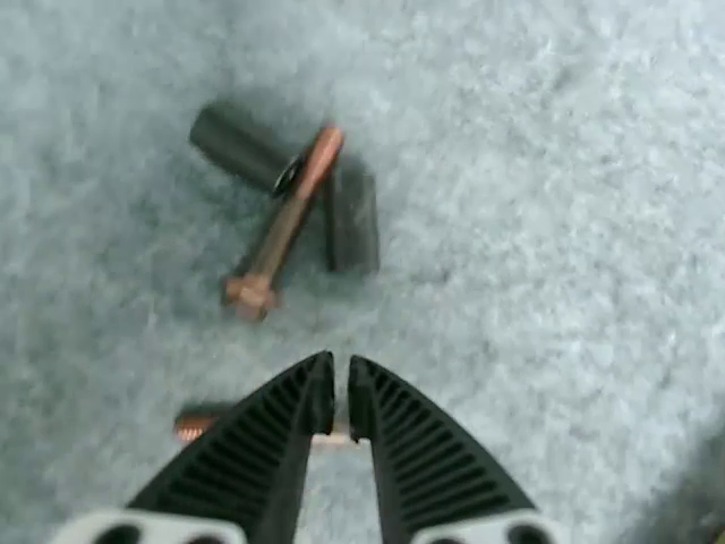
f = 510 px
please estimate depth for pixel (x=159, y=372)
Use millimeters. 162
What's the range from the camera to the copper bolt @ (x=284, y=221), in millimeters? 167
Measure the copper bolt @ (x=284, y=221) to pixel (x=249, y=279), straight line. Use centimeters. 2.2
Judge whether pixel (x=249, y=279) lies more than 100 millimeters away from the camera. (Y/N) Y
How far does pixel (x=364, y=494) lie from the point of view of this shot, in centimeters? 16.5
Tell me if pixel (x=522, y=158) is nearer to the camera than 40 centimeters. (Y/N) Y
